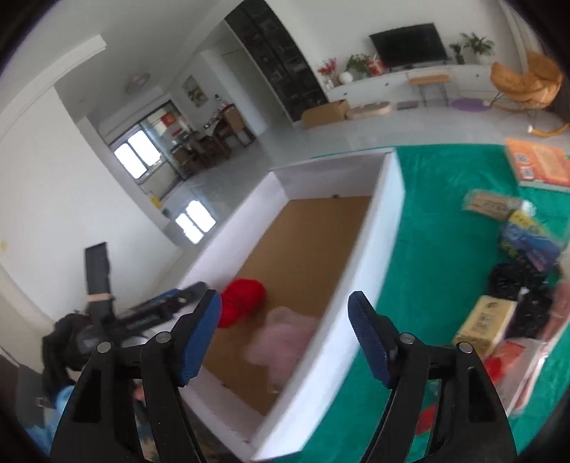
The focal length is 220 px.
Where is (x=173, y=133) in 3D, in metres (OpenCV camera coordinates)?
(-2.614, -2.459, 4.412)

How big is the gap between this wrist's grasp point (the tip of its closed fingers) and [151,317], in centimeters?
15.0

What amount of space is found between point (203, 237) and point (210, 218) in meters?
0.314

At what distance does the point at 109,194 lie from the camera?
4.714 ft

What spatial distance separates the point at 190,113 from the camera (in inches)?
169.25

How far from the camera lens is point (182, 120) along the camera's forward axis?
4475 mm

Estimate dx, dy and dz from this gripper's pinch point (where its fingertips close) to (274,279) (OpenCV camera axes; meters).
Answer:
(-0.014, 0.040, 0.246)

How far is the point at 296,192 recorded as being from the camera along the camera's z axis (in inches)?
20.18

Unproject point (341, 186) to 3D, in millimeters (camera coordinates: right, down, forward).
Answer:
(120, -100, 427)

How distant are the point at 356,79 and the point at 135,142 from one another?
15.246 feet

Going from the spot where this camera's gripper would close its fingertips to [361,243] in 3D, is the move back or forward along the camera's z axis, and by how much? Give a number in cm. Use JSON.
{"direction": "forward", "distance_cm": 10.7}

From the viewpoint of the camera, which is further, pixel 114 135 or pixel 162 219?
pixel 114 135

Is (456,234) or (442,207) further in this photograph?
(442,207)

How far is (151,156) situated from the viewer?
4.220 metres

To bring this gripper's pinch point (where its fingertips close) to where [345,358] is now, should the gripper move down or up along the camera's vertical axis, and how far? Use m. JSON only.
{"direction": "down", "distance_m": 0.095}

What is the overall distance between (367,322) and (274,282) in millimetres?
292

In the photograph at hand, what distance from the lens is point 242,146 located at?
398.5 centimetres

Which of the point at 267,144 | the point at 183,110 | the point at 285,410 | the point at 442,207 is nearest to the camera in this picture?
the point at 285,410

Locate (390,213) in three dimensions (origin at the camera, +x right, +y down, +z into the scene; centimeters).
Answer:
(15.8, -3.2, 29.3)

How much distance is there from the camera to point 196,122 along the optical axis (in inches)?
175.04

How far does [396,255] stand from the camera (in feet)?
0.948

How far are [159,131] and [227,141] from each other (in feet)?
6.495

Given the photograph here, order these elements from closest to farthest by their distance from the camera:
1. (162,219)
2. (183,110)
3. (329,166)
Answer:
(329,166) < (162,219) < (183,110)

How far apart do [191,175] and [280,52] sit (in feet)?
10.545

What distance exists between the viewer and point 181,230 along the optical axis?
8.520 ft

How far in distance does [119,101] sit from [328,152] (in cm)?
465.6

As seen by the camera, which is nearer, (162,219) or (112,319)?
(112,319)
